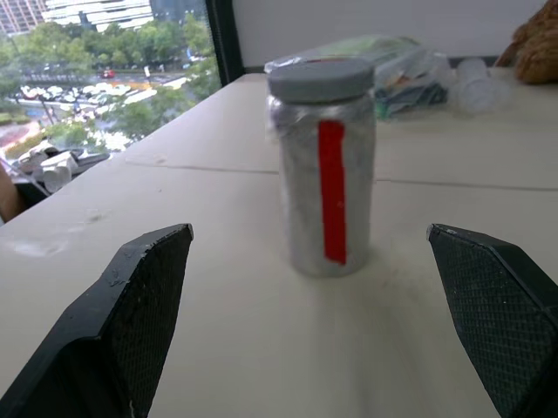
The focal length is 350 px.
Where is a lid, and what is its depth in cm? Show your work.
Pixel: (321, 79)
Edges: (268, 86), (373, 76)
Size in pixels = sqrt((373 - 268)^2 + (86 - 76)^2) = 105 px
Physical size ≈ 4.4 cm
Depth = focal length * physical size / size in pixels = 350 * 4.4 / 105 = 14.7 cm
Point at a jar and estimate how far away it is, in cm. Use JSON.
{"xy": [324, 170], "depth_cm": 14.8}
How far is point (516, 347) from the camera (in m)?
0.064
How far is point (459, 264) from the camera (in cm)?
8.4
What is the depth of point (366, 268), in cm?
17.6
